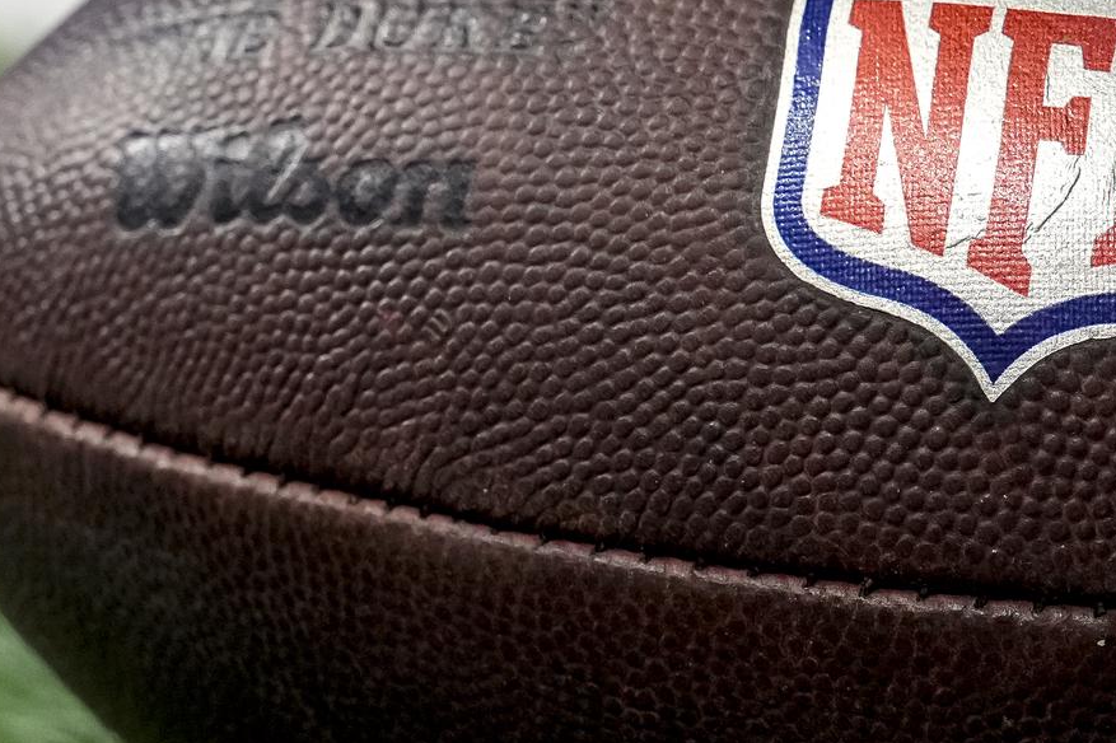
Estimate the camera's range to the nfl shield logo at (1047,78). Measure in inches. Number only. 20.4
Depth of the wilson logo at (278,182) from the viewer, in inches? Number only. 21.4
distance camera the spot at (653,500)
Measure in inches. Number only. 20.5
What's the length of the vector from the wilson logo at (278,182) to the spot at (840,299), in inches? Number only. 2.7
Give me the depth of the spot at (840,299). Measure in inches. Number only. 20.3
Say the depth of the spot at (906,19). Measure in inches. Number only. 20.6
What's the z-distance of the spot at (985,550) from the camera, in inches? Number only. 20.2
